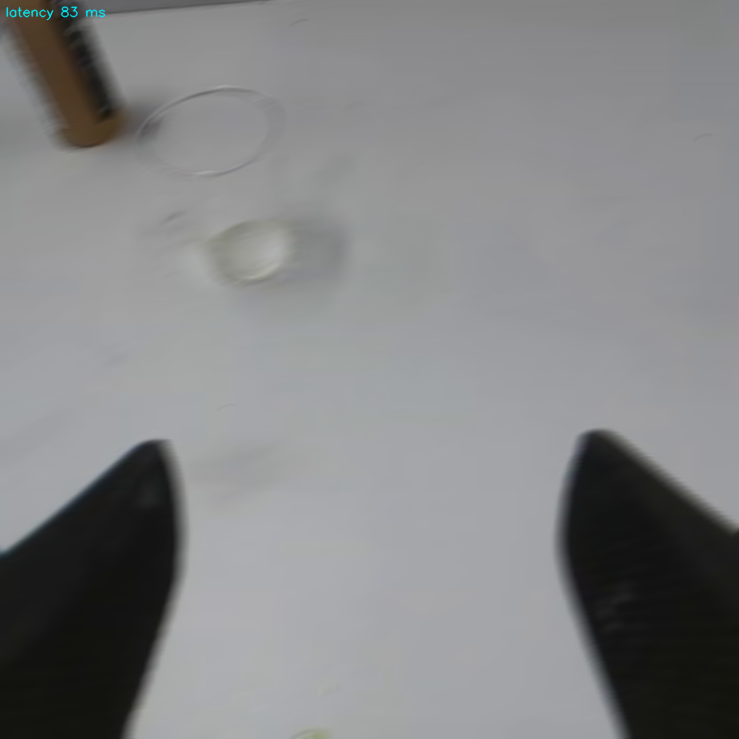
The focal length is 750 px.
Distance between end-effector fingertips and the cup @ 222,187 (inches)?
About 11.6 inches from the cup @ 222,187.
